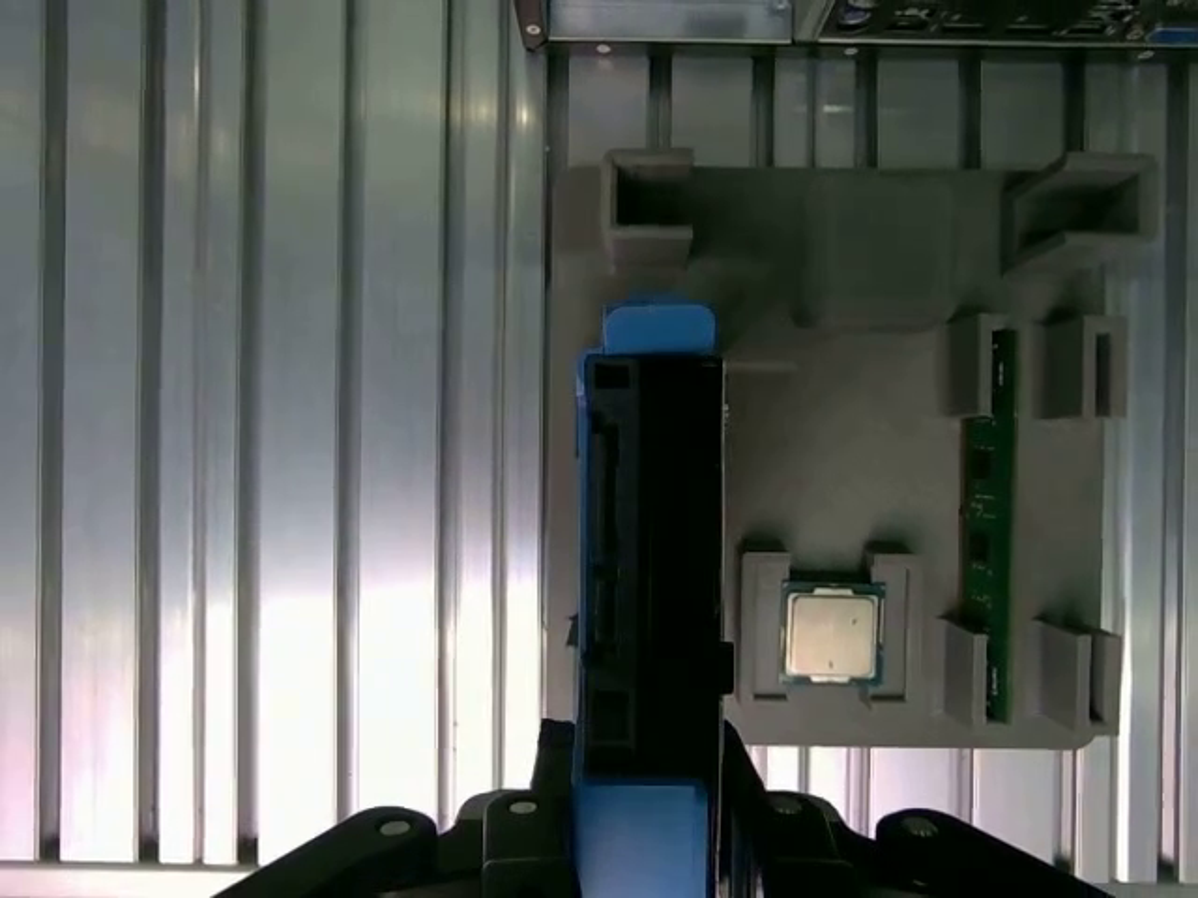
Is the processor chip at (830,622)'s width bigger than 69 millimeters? no
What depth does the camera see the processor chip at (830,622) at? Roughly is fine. That's 26 centimeters.
